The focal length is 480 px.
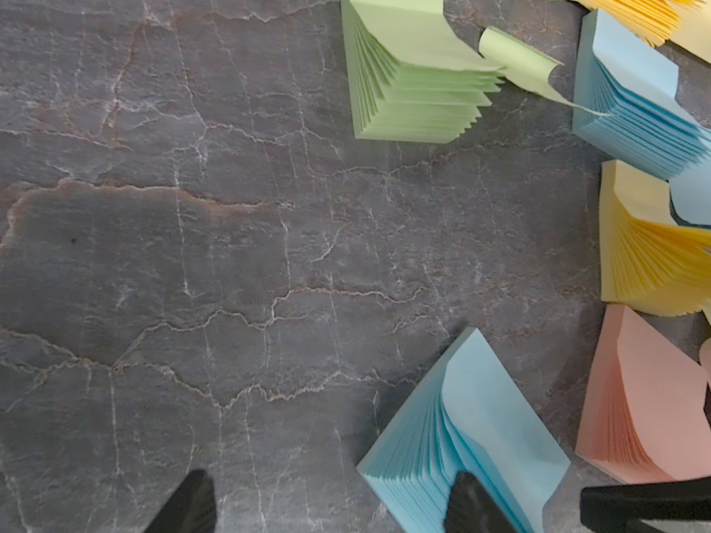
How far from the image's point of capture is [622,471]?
24.1 centimetres

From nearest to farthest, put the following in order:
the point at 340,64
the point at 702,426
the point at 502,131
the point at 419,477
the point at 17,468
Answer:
1. the point at 17,468
2. the point at 419,477
3. the point at 340,64
4. the point at 502,131
5. the point at 702,426

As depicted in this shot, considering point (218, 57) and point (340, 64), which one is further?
point (340, 64)

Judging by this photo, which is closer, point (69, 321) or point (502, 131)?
point (69, 321)

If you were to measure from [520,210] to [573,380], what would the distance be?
0.083m

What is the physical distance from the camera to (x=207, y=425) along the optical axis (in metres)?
0.164

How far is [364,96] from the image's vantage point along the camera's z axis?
197mm

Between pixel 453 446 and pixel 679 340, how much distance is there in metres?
0.194

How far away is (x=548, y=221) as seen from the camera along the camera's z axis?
0.846 feet

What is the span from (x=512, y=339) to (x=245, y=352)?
0.129m

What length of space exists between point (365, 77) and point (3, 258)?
0.143 metres

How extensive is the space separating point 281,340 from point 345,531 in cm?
6.9

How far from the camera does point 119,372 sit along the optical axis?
152 mm

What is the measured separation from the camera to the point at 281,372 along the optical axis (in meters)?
0.178

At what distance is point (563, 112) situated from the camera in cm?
27.7

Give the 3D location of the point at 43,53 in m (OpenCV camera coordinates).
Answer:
(-0.104, -0.067, 0.149)

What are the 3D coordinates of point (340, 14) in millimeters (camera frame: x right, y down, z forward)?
(-7, -107, 211)

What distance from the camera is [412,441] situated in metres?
0.182

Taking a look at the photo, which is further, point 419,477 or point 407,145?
point 407,145

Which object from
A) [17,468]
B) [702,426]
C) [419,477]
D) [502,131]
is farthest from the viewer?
[702,426]

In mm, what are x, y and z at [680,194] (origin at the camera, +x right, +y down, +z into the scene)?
(205, -44, 320)

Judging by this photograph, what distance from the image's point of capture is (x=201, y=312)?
0.167 m
